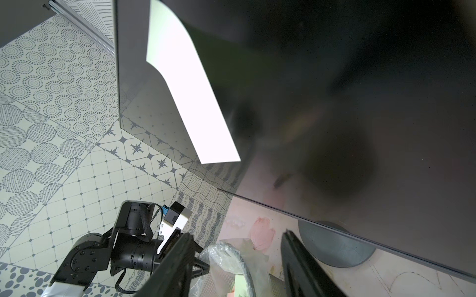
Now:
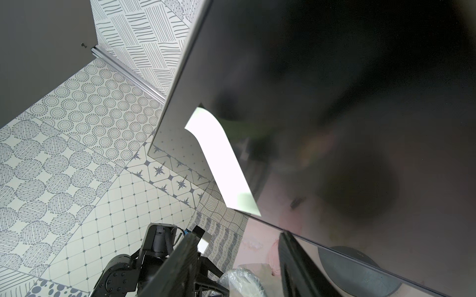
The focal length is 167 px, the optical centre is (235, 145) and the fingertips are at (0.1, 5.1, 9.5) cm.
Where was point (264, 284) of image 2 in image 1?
[245, 256]
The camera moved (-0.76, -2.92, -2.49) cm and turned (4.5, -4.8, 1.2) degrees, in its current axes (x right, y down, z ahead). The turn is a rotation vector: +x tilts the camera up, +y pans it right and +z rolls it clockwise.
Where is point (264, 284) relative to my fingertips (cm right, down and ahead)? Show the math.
In image 1: (245, 256)
Lens distortion: small
With the camera's turn undone = (245, 256) rotated by (-4.5, 4.8, -1.2) degrees = (263, 277)
Parallax in y = 277 - 284 = -7 px, too small to triangulate
Depth ≈ 28.9 cm
Right of the camera ≈ 5.1 cm
Down from the camera ≈ 22.5 cm
From the fingertips = (right, down, depth) - fingertips = (5.1, 22.5, 28.9) - (0.1, 5.1, 9.5) = (5.0, 17.4, 19.4) cm
Would closing now pinch that exact spot? no
